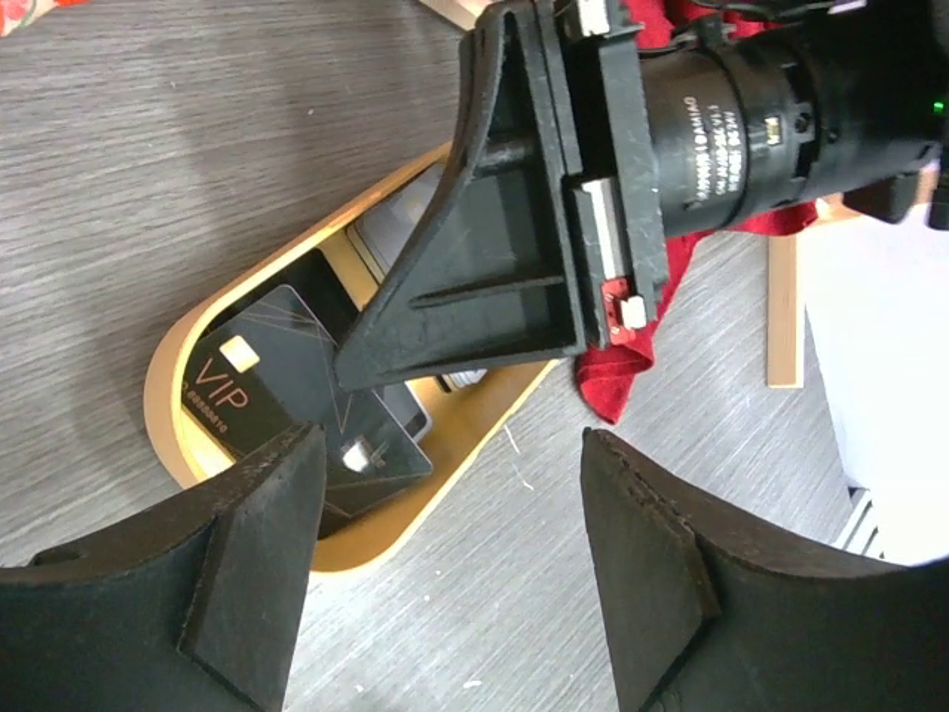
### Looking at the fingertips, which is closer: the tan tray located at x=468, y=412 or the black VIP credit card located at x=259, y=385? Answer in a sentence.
Between the tan tray and the black VIP credit card located at x=259, y=385, my fingertips are closest to the black VIP credit card.

